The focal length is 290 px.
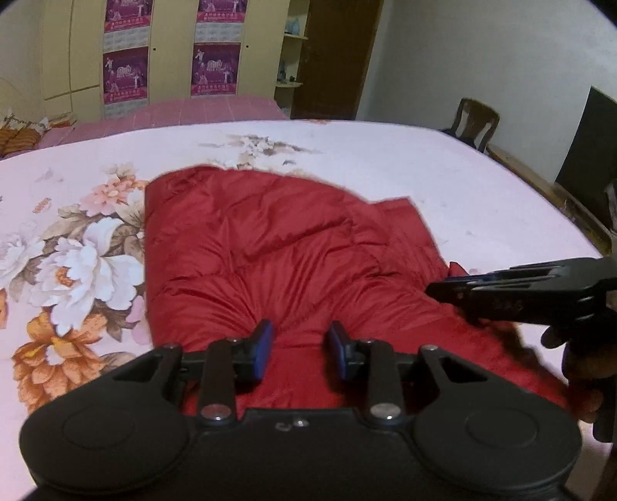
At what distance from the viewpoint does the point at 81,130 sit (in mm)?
1239

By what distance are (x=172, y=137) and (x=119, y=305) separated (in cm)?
37.1

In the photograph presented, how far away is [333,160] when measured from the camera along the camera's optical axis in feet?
1.486

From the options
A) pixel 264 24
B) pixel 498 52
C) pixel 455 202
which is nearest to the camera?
pixel 455 202

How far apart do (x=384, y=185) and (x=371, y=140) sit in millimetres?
202

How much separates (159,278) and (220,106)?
68.66 inches

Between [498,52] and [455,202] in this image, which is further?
[498,52]

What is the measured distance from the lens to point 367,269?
172 mm

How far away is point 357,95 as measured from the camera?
2.888 metres

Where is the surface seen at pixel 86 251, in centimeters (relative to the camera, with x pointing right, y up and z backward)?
(-21.0, 1.2, -22.3)

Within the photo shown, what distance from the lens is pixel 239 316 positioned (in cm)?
14.3

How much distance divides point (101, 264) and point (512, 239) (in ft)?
1.764

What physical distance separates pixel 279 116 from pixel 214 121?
0.365m

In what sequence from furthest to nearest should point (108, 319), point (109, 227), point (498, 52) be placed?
point (498, 52), point (109, 227), point (108, 319)

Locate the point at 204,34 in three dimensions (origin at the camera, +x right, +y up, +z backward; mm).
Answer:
(-767, 1746, -1611)

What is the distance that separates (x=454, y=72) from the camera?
1842mm

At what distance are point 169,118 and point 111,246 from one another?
4.654ft

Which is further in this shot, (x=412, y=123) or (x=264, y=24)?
(x=412, y=123)

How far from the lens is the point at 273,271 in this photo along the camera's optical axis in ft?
0.523

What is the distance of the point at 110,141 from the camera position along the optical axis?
0.412 m

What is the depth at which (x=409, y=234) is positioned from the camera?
23.1 centimetres

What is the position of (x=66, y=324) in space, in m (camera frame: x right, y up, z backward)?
(-0.184, -0.047, -0.165)

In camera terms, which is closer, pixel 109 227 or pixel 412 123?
pixel 109 227
